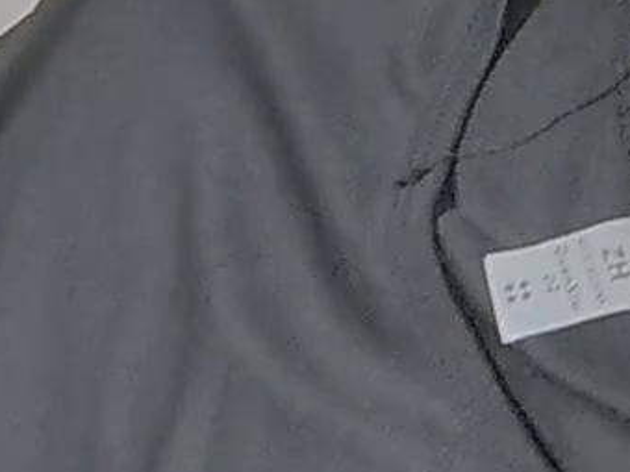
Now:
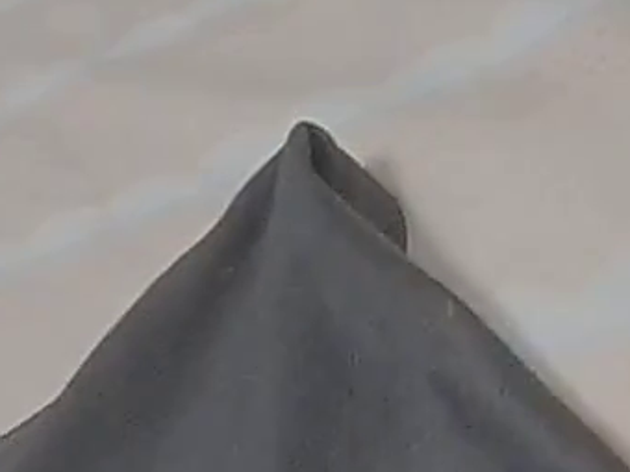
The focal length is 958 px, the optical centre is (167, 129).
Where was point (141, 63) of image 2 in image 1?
out of view
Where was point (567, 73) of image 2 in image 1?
out of view
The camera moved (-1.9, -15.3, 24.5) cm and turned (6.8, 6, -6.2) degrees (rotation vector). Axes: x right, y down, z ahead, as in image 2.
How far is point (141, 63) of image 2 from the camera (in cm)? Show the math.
Match in image 1: out of view, so can't triangulate
Estimated depth ≈ 30.5 cm
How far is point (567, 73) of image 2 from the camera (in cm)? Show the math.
Match in image 1: out of view, so can't triangulate
Estimated depth ≈ 19.7 cm
